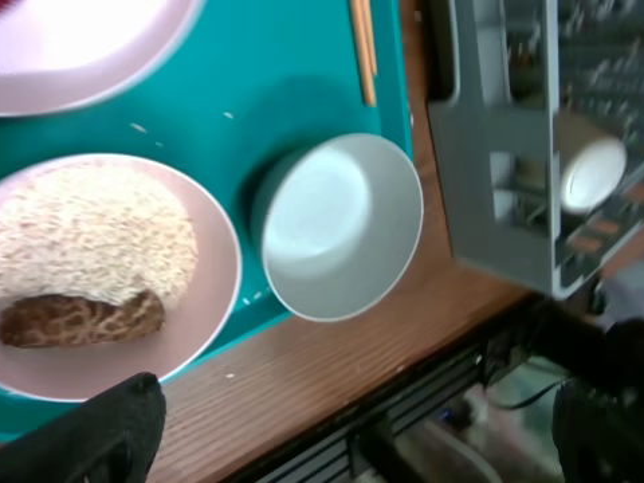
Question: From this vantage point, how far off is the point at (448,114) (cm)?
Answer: 31.9 cm

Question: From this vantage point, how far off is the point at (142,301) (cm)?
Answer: 24.2 cm

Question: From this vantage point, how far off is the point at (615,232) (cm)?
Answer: 37.3 cm

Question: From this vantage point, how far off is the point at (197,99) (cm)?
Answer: 24.4 cm

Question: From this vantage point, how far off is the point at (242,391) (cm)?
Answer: 32.4 cm

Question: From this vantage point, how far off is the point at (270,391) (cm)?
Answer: 33.8 cm

